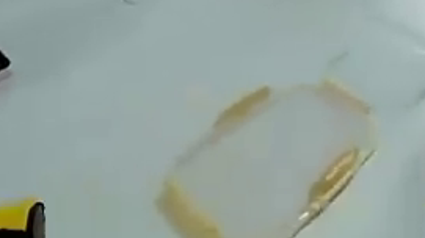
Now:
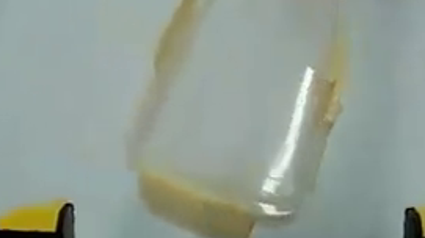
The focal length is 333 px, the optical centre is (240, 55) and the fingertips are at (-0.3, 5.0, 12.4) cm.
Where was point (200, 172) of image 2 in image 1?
[206, 202]
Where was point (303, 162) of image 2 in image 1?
[284, 228]
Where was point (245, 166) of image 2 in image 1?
[240, 213]
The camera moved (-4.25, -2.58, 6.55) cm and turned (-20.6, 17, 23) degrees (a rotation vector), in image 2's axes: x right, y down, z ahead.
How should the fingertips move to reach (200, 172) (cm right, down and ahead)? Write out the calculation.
Match in image 1: (206, 202)
Lens distortion: too large to triangulate
Depth by eye ≈ 17.4 cm
Right of the camera ≈ -2.2 cm
Down from the camera ≈ 6.5 cm
Offset = (right, down, depth) - fingertips = (-2.2, 6.5, 17.4) - (-0.3, 5.0, 12.4) = (-1.9, 1.5, 5.0) cm
Between the fingers? no
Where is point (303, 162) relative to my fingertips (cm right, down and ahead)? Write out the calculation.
Match in image 1: (284, 228)
Lens distortion: too large to triangulate
Depth by eye ≈ 17.5 cm
Right of the camera ≈ 3.5 cm
Down from the camera ≈ 5.9 cm
Offset = (right, down, depth) - fingertips = (3.5, 5.9, 17.5) - (-0.3, 5.0, 12.4) = (3.8, 0.9, 5.1) cm
Between the fingers? no
